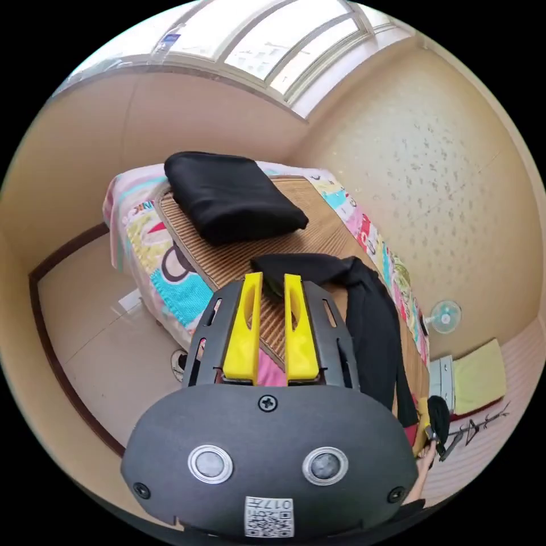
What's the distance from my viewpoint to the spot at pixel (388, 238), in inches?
54.0 inches, roughly.

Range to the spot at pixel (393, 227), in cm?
I'd estimate 129.3 centimetres.

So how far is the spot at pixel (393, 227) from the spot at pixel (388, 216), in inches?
Somewhere around 4.5 inches.

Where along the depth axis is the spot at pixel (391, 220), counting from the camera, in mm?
The spot at pixel (391, 220) sits about 1281 millimetres away.

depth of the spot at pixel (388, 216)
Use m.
1.281 metres, roughly.

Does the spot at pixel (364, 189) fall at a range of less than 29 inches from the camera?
no

